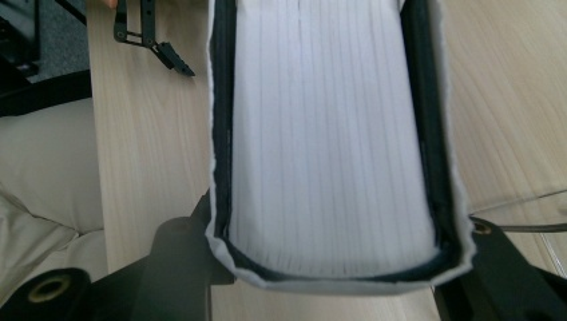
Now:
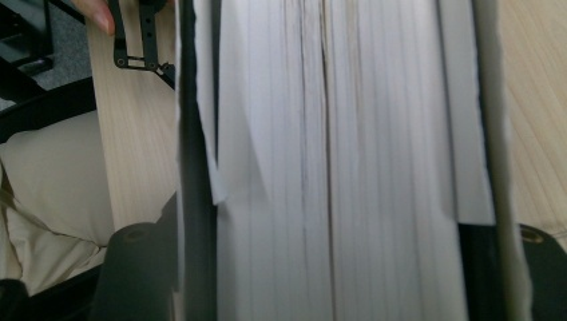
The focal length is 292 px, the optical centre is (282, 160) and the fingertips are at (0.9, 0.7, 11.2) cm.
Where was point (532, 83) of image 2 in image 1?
[491, 76]
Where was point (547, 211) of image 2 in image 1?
[508, 185]
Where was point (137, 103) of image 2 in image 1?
[131, 80]
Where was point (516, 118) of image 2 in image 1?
[477, 103]
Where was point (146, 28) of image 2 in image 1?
[146, 7]
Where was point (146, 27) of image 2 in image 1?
[146, 5]
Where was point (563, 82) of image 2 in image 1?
[516, 76]
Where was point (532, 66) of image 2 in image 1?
[491, 61]
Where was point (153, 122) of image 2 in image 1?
[146, 99]
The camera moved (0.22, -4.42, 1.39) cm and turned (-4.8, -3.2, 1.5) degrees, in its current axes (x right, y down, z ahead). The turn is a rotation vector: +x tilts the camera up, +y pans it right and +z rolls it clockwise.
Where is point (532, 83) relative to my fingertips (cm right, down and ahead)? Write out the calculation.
In image 1: (491, 76)
Lens distortion: small
With the camera's turn undone = (491, 76) rotated by (4.8, 3.2, -1.5) degrees = (521, 38)
Disparity in y = 38 − 83 = -45 px
Pixels from centre = 38 − 160 = -122 px
Depth = (focal length × move down − pixels from centre × move ahead) / disparity = (292 × (-4.42) − (-122) × 1.39) / (-45) = (-1290.64 − (-169.58)) / (-45) = -1121.06 / (-45) = 24.9 cm
Right of the camera ≈ 21.6 cm
Down from the camera ≈ -6.6 cm
From the fingertips = (right, down, depth) − fingertips = (21.6, -6.6, 24.9) − (0.9, 0.7, 11.2) = (20.7, -7.3, 13.7) cm
Is that point where the fingertips would close? no
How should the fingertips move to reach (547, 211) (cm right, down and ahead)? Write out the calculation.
In image 1: (508, 185)
Lens distortion: small
With the camera's turn undone = (508, 185) rotated by (4.8, 3.2, -1.5) degrees = (535, 155)
Disparity in y = 155 − 211 = -56 px
Pixels from centre = 155 − 160 = -5 px
Depth = (focal length × move down − pixels from centre × move ahead) / disparity = (292 × (-4.42) − (-5) × 1.39) / (-56) = (-1290.64 − (-6.95)) / (-56) = -1283.69 / (-56) = 22.9 cm
Right of the camera ≈ 21.0 cm
Down from the camera ≈ 4.1 cm
From the fingertips = (right, down, depth) − fingertips = (21.0, 4.1, 22.9) − (0.9, 0.7, 11.2) = (20.1, 3.4, 11.7) cm
Is that point where the fingertips would close? no
